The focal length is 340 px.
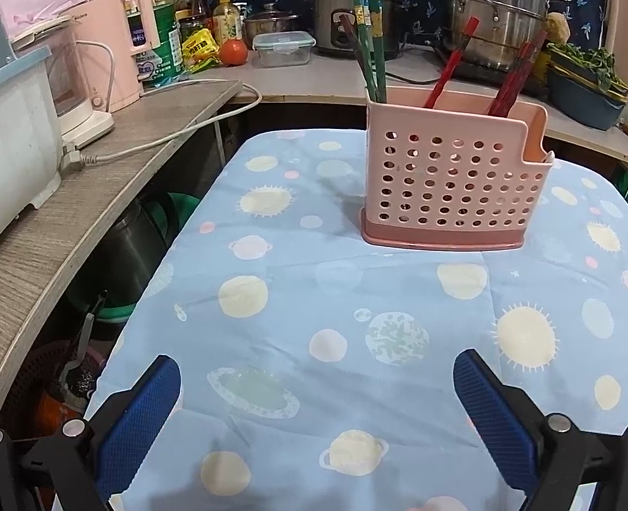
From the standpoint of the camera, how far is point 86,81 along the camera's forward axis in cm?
42.4

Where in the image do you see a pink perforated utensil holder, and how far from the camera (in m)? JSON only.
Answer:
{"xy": [449, 175], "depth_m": 0.270}

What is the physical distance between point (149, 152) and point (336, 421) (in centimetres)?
36.3

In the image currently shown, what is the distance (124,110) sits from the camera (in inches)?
20.29

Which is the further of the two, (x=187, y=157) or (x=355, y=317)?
(x=187, y=157)

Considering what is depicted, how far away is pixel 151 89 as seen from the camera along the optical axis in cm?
59.2

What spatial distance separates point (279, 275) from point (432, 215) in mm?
155

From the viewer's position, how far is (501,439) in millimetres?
71

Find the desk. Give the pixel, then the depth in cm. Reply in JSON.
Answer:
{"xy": [290, 448], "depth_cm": 20.1}

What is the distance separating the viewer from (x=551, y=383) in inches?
8.31

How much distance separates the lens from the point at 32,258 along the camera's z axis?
0.244 meters

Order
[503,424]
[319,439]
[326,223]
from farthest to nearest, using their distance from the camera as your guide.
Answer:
[326,223] → [319,439] → [503,424]

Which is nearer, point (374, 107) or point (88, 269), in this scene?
point (374, 107)

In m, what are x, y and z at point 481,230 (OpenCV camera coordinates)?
(0.169, -0.025, 0.309)

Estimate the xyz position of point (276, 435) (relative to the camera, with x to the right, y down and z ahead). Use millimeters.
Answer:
(-26, 125, 208)

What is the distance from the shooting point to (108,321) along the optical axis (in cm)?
47.1

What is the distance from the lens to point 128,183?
0.322m

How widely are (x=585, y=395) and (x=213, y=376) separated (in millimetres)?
312

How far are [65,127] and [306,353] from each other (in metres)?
0.495
